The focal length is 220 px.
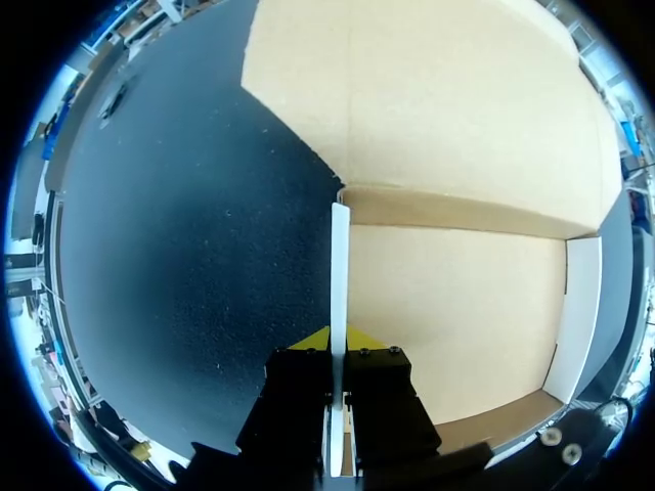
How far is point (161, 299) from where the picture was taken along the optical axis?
0.115 meters

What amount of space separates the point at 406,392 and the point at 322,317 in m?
0.061

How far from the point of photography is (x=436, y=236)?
0.108m

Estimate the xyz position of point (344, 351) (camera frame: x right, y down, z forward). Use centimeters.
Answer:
(0.3, 3.9, 7.9)

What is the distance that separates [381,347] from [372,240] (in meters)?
0.053

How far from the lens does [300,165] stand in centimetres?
11.2

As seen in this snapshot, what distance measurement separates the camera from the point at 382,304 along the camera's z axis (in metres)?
0.109

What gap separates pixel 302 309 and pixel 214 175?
9.9cm

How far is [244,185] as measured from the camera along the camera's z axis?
11.4 cm

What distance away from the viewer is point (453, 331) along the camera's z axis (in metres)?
0.107

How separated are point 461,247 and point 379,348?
0.072 m

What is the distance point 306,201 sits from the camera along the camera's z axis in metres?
0.112

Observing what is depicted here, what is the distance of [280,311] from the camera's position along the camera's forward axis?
0.112 metres

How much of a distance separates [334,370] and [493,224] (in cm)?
11.7

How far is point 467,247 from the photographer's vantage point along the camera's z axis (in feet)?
0.350

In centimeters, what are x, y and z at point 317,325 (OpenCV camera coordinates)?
(-1.1, 3.9, 11.1)

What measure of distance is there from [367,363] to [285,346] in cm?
5.9

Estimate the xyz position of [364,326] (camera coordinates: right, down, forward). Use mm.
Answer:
(15, 39, 110)
